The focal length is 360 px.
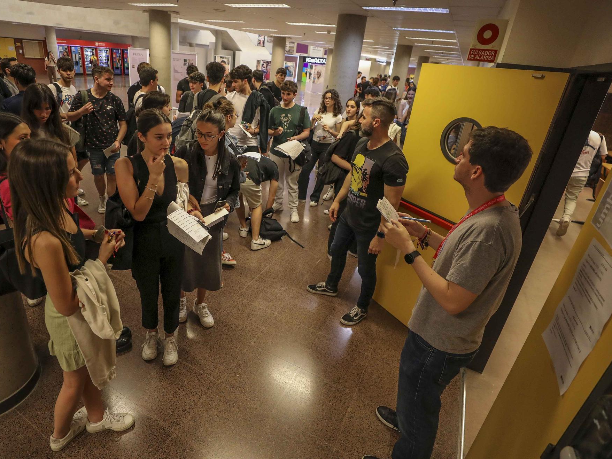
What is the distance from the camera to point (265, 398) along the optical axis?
253 centimetres

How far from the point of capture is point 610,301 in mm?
1057

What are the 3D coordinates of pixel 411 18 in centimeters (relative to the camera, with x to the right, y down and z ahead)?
(223, -446, 781)

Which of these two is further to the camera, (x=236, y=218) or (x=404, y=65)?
(x=404, y=65)

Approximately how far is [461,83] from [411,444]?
238cm

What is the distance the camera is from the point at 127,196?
6.71 ft

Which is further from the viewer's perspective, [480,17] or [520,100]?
[480,17]

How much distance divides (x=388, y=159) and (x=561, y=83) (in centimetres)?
112

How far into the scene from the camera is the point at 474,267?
1.49 m

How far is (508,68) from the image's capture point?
8.14ft

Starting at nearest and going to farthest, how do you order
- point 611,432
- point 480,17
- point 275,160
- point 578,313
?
1. point 611,432
2. point 578,313
3. point 275,160
4. point 480,17

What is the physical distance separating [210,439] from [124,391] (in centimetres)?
72

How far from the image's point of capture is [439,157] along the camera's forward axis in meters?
2.93

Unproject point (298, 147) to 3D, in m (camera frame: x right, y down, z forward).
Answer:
(-0.10, -1.10, 4.89)

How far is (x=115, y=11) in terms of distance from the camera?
18.6 metres

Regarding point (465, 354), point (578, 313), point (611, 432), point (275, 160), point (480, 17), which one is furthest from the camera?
point (480, 17)

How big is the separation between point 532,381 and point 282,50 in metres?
20.5

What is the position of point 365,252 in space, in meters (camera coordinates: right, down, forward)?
(0.52, 0.20, 3.18)

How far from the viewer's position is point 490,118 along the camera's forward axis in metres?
2.56

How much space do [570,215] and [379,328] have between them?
445 centimetres

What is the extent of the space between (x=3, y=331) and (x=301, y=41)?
895 inches

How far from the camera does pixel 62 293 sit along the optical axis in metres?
1.53

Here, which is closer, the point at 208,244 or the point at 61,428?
the point at 61,428
